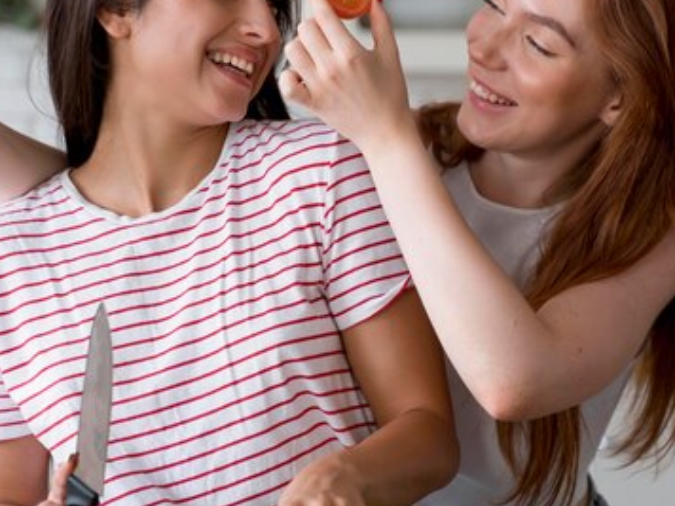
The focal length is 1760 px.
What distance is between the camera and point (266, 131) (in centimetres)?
210

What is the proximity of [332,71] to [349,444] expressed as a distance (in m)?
0.43

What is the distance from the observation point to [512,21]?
2110 millimetres

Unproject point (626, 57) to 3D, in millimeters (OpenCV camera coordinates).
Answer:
(334, -226, 2036)

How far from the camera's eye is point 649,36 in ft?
6.70

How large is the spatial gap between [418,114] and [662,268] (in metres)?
0.50

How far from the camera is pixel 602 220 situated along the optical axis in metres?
2.03

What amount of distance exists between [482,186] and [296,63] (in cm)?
48

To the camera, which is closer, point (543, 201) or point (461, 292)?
point (461, 292)

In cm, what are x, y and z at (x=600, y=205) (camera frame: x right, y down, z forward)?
(31, -6, 205)

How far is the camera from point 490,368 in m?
1.81

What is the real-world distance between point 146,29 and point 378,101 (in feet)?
1.22

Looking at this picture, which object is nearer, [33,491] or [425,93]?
[33,491]

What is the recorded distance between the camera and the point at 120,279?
198cm

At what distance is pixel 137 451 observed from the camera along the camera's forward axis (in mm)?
1923

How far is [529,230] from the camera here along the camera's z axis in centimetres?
215

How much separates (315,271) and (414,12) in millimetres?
1900

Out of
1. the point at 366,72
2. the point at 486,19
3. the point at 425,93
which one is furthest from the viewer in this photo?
the point at 425,93

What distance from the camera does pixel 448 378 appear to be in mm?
2196

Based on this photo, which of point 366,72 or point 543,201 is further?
point 543,201

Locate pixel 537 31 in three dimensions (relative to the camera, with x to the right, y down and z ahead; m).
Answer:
(0.24, -0.26, 2.09)

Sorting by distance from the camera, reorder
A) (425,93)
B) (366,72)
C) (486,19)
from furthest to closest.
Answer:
(425,93) → (486,19) → (366,72)

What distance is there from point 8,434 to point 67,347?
0.45ft
